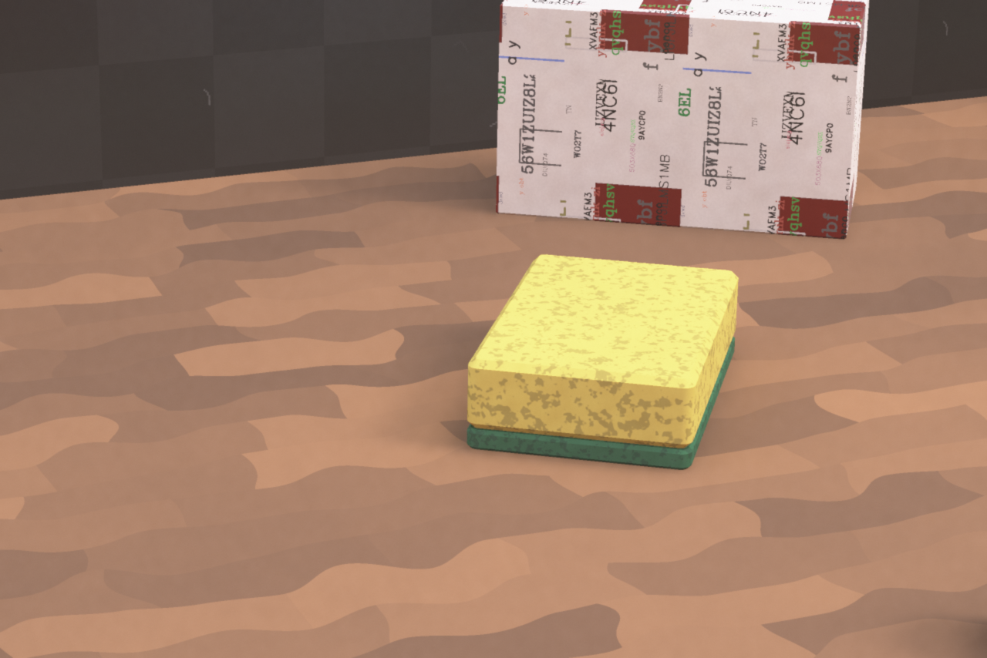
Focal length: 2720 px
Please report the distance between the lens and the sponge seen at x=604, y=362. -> About 74.2 cm from the camera.
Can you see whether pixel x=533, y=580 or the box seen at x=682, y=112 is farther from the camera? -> That would be the box seen at x=682, y=112.
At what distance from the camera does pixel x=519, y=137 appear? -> Approximately 93.9 cm.
